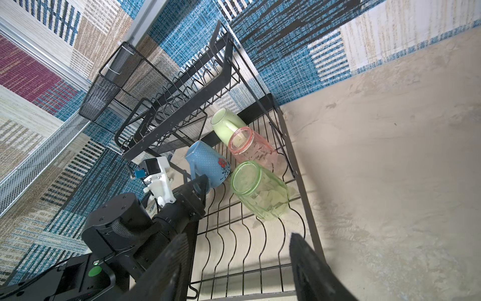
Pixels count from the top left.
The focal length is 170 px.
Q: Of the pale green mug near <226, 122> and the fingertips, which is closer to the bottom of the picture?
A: the fingertips
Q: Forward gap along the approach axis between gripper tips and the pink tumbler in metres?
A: 0.246 m
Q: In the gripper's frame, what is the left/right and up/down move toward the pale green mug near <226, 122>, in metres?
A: left by 0.032 m / down by 0.049 m
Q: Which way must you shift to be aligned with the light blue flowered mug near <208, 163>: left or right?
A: left
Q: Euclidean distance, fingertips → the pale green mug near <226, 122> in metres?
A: 0.355 m
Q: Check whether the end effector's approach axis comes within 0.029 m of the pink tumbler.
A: no
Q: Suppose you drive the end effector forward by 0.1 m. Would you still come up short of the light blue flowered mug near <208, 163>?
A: yes
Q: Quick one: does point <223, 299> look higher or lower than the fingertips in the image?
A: lower
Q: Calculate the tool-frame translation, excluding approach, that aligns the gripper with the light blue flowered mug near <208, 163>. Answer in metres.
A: left by 0.076 m / down by 0.128 m
